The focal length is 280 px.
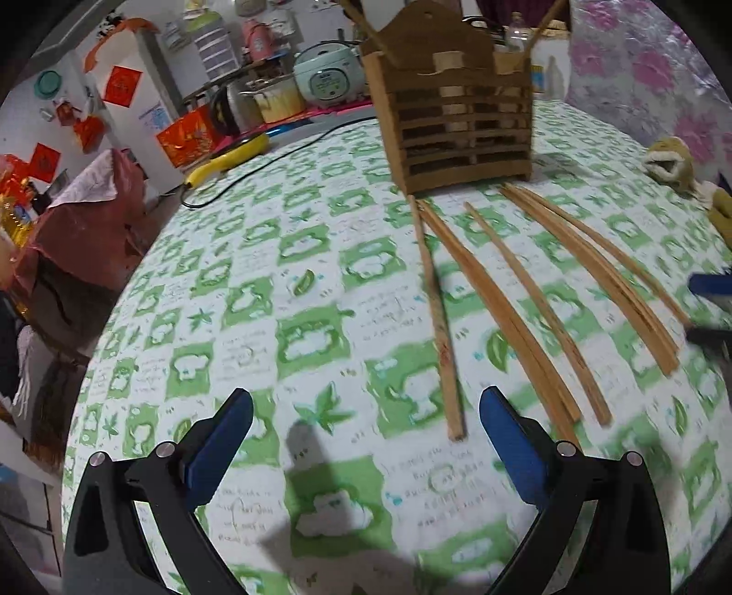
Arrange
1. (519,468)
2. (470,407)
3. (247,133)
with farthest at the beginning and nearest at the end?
1. (247,133)
2. (470,407)
3. (519,468)

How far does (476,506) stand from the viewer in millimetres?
88

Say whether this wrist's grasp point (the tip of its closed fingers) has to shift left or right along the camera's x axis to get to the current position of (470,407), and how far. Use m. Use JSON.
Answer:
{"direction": "right", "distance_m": 0.047}

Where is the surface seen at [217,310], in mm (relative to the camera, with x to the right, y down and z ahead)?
(-116, -1, 196)

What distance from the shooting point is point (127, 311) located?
0.238m

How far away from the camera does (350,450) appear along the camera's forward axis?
0.115 metres

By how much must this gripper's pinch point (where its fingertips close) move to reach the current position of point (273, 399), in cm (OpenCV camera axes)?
(-5.0, 1.2, 0.8)

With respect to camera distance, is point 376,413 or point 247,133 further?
point 247,133

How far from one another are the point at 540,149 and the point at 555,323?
0.968ft

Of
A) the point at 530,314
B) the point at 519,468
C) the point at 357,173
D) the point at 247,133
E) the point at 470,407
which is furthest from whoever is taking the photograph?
the point at 247,133

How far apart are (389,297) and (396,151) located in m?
0.137

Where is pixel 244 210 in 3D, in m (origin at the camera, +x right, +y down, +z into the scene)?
(-0.150, -0.123, 0.306)

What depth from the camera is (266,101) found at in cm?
69.5

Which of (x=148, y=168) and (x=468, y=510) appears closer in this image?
(x=468, y=510)

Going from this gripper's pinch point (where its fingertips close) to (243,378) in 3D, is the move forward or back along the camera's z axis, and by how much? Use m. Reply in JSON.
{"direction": "forward", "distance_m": 0.020}

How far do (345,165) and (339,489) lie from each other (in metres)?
0.342

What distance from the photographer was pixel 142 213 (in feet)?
4.651

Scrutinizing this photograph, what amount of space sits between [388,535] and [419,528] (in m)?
0.013

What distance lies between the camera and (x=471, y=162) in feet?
0.721

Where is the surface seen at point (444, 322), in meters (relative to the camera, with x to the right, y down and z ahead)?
(0.042, 0.006, 0.150)

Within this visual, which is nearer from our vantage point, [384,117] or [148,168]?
[384,117]

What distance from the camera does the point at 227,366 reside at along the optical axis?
0.521ft

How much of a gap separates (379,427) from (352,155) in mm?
348

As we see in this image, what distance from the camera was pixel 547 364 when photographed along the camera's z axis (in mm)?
119

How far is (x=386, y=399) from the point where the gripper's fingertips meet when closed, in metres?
0.012

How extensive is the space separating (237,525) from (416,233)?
0.218 meters

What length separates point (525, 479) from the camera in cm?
6.6
